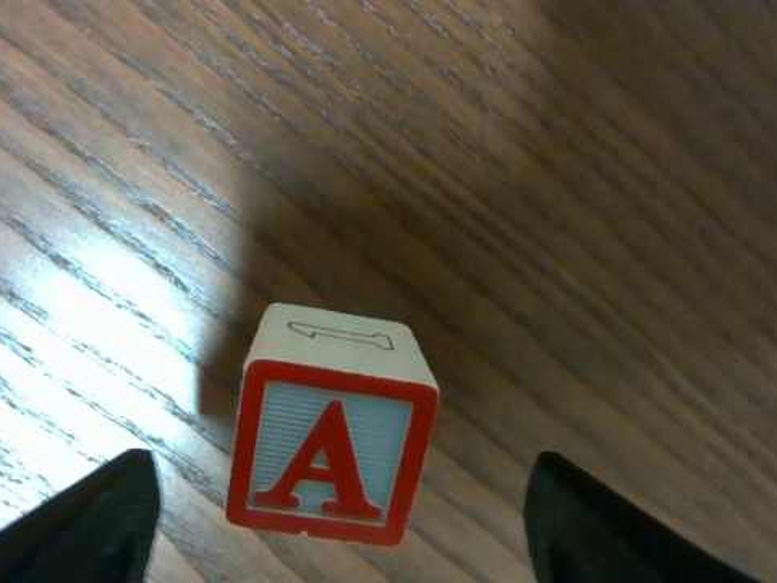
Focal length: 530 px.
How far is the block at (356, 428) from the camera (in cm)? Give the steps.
True size ≈ 3.0 cm
Opposite edges: (238, 411), (429, 439)
Size in the image = √((429 − 238)² + (439 − 411)²) = 193 px
Distance from the camera = focal length × true size / size in the image = 530 × 3.0 / 193 = 8.2 cm
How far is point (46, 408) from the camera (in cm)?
11.1
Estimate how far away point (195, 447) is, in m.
0.12
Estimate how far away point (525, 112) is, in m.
0.10
